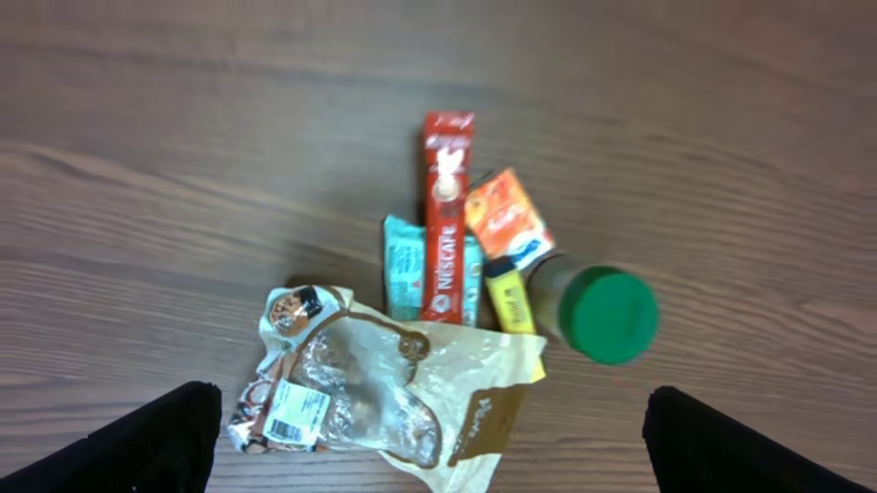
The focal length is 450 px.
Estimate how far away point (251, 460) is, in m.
0.35
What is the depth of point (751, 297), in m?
0.42
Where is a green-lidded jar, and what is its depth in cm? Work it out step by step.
Position in the image: (592, 300)
Opposite edges: (530, 276), (653, 337)
Span in the image = √((653 − 530)² + (337 − 276)²) = 137 px
True span ≈ 9.9 cm
Distance from the camera = focal length × true span ÷ span in the image = 450 × 9.9 ÷ 137 = 32.5 cm
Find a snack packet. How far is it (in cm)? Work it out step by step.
Position in the image: (400, 389)
Opposite edges: (262, 362), (512, 423)
Span in the image = √((512 − 262)² + (423 − 362)²) = 257 px
True span ≈ 20.3 cm
Distance from the camera = focal length × true span ÷ span in the image = 450 × 20.3 ÷ 257 = 35.5 cm
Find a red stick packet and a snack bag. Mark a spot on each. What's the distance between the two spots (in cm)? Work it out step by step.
Red stick packet: at (448, 132), depth ≈ 30.4 cm
Snack bag: at (507, 225), depth ≈ 34.3 cm
Gap in the image plane ≈ 7.8 cm
Depth gap = 34.3 − 30.4 = 3.9 cm
Total distance = √(gap in the image plane² + depth gap²) = √(7.8² + 3.9²) = 8.7 cm
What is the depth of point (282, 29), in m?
0.32
